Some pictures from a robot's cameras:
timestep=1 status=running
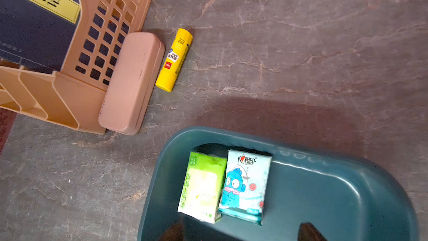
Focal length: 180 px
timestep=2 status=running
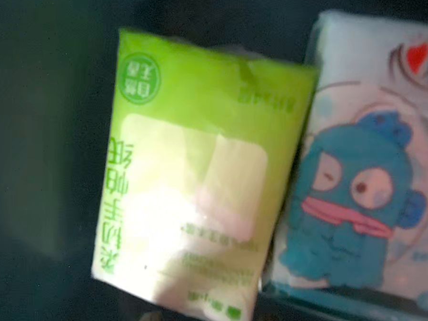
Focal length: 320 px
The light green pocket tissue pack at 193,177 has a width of 5 cm.
